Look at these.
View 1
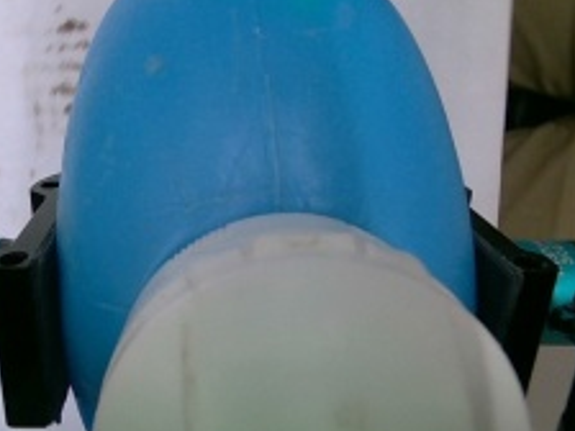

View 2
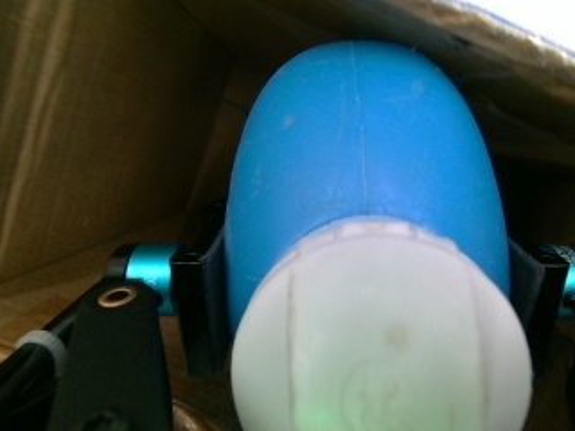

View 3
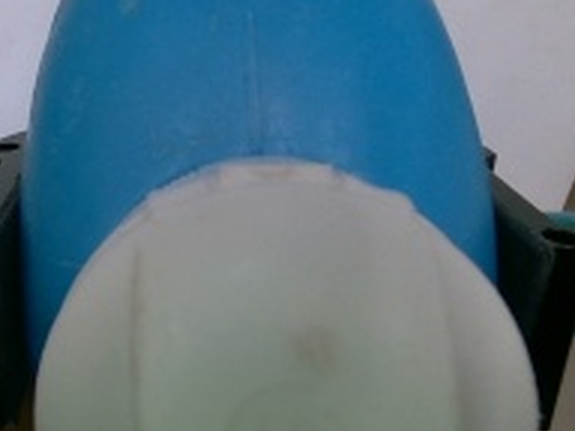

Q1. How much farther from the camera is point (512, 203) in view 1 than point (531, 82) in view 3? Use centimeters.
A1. 6.9cm.

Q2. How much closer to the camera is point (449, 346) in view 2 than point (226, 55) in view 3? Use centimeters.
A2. 2.5cm.

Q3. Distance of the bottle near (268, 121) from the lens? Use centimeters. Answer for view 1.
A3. 7.7cm.

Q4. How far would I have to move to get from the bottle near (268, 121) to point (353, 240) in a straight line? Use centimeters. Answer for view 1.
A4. 2.2cm.

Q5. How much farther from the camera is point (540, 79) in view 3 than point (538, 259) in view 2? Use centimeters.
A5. 33.5cm.

